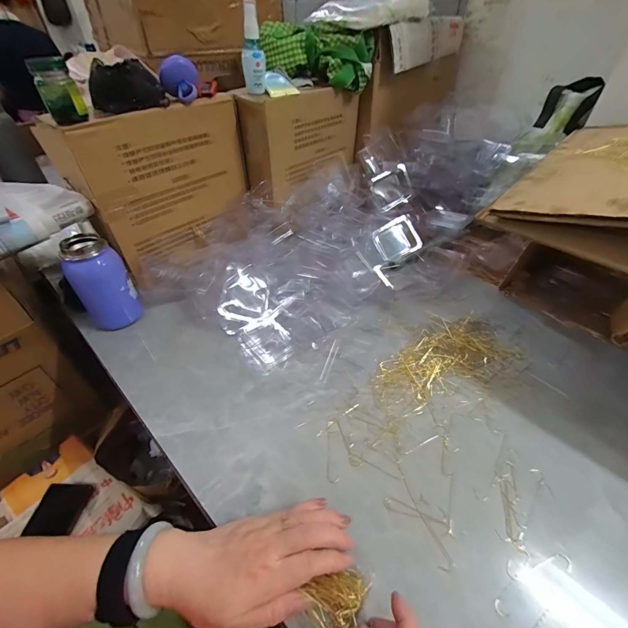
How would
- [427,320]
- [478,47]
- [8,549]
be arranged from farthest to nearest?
1. [478,47]
2. [427,320]
3. [8,549]

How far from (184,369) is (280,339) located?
0.15 m

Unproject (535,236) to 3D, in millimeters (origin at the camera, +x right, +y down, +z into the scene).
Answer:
(292, -101, 420)

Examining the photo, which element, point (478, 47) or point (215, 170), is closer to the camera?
point (215, 170)

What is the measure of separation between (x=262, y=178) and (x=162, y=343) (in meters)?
0.36

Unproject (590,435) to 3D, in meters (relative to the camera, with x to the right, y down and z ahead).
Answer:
(0.348, 0.154, 0.398)

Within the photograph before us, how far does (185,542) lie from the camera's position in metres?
0.29

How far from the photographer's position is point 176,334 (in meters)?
0.52

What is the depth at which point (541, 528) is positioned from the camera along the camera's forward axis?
1.058ft

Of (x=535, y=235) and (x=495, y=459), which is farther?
(x=535, y=235)

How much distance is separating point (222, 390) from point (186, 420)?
59 millimetres

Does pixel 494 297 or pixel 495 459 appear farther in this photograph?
pixel 494 297

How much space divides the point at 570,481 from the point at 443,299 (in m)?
0.32

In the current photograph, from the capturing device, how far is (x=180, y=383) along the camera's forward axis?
1.494ft

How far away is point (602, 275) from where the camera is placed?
0.63 metres

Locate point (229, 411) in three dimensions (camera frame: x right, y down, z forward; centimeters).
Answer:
(-11.2, 12.9, 42.3)

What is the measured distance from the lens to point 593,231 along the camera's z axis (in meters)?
0.39

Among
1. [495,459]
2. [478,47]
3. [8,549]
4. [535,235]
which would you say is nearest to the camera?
[8,549]

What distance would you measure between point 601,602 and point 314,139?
776mm

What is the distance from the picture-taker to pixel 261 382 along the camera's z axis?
459mm

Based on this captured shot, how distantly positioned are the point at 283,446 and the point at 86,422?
0.60 meters

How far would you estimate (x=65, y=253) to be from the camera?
0.44 m

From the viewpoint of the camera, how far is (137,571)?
10.54 inches
